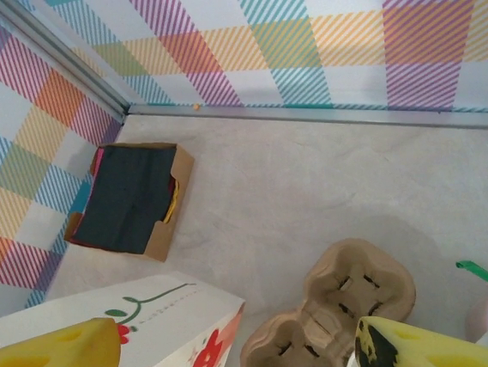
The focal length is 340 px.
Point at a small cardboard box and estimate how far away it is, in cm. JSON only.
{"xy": [131, 201], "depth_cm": 60.7}
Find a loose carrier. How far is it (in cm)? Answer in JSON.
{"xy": [339, 326], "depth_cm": 36.2}
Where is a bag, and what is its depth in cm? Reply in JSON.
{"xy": [176, 345], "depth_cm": 27.3}
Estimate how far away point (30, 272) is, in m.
0.72
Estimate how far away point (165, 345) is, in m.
0.27
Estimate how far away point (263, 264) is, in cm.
51.0
